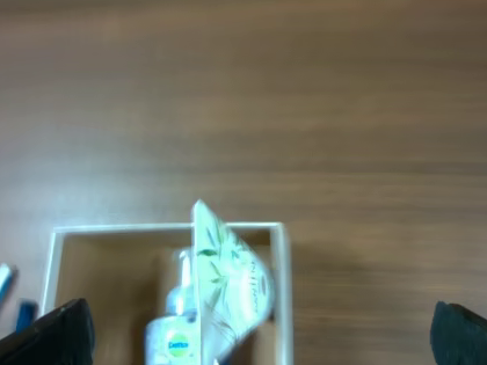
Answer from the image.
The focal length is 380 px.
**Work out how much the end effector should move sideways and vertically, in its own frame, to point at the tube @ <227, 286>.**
0.026 m left; 0.072 m down

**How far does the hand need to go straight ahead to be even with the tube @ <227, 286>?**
~0.097 m

